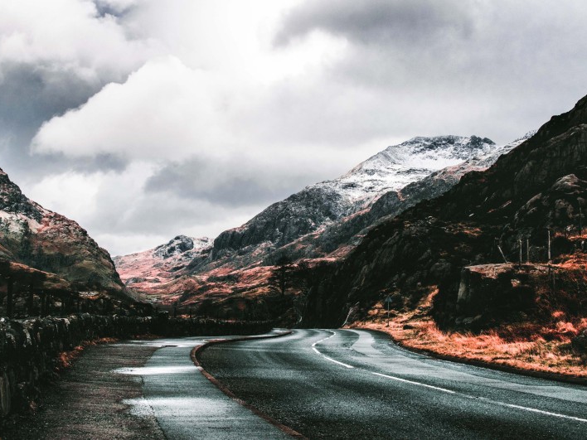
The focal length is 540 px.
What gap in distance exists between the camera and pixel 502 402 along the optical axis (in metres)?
10.6

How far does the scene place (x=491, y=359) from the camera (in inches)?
772

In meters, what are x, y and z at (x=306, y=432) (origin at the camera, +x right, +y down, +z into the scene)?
(0.17, 2.91, 7.34)

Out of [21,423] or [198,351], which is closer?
[21,423]

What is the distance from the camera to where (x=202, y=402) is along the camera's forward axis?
9243 mm

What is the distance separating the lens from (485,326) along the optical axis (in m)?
32.3

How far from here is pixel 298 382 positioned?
1310cm

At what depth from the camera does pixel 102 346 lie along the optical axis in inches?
785

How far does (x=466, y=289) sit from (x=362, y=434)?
31.0 metres

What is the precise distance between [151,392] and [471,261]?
222ft

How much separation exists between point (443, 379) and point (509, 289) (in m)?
20.0

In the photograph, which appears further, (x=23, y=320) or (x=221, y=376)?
(x=221, y=376)

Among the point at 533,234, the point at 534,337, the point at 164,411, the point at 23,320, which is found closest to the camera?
the point at 164,411

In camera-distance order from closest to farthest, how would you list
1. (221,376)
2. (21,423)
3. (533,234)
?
1. (21,423)
2. (221,376)
3. (533,234)

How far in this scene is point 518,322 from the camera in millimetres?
29744

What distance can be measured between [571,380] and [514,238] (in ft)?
198

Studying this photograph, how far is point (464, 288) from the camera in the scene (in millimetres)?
36633

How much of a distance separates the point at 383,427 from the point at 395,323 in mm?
56221

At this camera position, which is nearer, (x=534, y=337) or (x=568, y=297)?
(x=534, y=337)

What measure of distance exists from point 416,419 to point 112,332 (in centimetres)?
1988

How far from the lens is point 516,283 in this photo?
32.7m

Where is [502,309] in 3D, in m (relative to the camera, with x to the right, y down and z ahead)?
(12.21, 5.25, 31.76)

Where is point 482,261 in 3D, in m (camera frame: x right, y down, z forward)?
(24.34, 5.35, 69.92)
